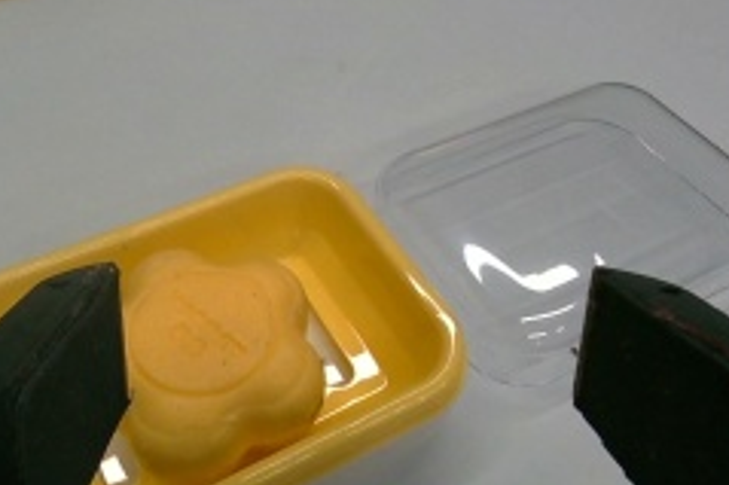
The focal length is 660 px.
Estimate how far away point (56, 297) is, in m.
0.085
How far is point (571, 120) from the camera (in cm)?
28.8
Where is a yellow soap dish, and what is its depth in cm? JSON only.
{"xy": [398, 303], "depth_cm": 19.7}
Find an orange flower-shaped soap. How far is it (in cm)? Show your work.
Location: (224, 349)
Edges: (227, 263), (227, 474)
Size in the image = 474 - 263 = 211 px
True size ≈ 5.4 cm
Depth = focal length × true size / size in the image = 660 × 5.4 / 211 = 16.9 cm
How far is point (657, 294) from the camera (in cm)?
8.5
